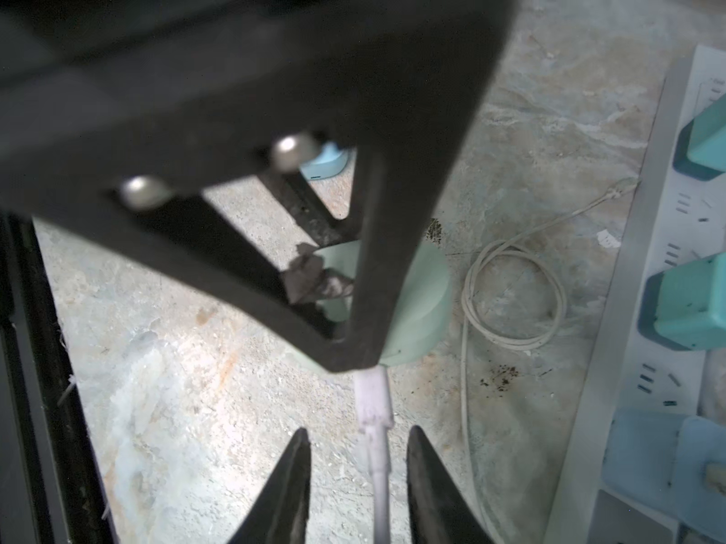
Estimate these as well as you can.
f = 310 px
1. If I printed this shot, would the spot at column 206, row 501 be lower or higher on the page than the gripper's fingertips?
Lower
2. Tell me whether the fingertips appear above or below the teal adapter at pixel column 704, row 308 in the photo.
Below
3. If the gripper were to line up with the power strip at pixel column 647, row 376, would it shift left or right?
Right
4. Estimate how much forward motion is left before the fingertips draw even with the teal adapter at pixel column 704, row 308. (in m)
0.067 m
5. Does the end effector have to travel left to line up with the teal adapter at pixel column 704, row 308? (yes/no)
No
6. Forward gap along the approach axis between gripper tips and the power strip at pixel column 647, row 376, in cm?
7.4 cm
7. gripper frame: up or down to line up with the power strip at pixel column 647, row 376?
Down
